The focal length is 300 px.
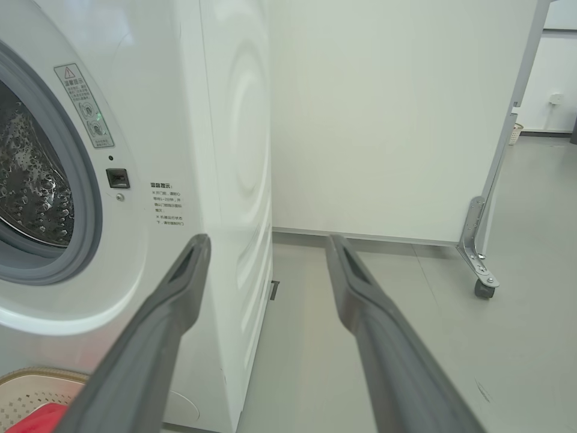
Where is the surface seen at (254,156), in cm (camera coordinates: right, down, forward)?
(-6.2, -10.5, 51.4)

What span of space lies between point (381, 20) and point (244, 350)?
0.77 m

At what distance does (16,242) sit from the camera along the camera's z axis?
40.1cm

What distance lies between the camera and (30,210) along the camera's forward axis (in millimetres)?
409

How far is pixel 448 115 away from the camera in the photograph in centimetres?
79.2

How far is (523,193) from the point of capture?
59.34 inches

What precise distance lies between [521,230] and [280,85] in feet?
3.41

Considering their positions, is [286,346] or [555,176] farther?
[555,176]

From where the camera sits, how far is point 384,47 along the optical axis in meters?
0.74

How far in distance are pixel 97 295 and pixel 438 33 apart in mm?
861

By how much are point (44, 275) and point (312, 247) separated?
79.2cm

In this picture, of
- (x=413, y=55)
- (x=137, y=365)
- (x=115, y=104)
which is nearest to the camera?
(x=137, y=365)

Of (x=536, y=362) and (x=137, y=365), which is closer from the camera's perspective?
(x=137, y=365)

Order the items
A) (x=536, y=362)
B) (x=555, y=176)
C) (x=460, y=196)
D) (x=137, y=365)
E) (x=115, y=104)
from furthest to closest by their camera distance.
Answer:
(x=555, y=176) > (x=460, y=196) > (x=536, y=362) > (x=115, y=104) > (x=137, y=365)

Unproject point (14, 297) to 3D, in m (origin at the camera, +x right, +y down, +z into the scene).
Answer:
(-0.401, 0.118, 0.373)

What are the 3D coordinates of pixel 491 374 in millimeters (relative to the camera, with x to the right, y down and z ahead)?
(406, 317, 603)

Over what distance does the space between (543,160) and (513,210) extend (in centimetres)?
103.5

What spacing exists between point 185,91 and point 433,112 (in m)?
0.73

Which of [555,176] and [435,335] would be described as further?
[555,176]

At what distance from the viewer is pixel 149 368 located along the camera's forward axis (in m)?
0.06

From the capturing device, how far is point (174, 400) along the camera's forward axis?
1.339 ft

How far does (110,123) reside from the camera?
25.9 centimetres

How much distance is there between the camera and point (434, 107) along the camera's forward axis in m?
0.79
